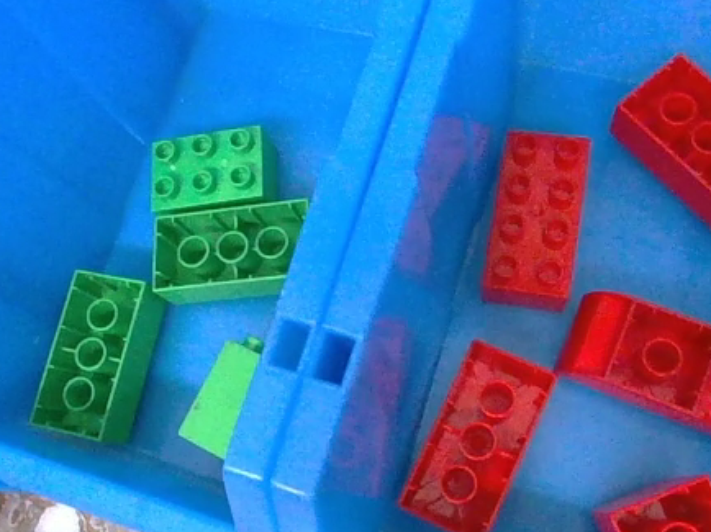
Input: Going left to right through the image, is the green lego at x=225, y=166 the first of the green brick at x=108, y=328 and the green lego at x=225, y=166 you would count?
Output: No.
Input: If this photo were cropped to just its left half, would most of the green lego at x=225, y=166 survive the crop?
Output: Yes.
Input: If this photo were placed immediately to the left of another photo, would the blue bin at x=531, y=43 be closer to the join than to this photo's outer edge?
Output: Yes.
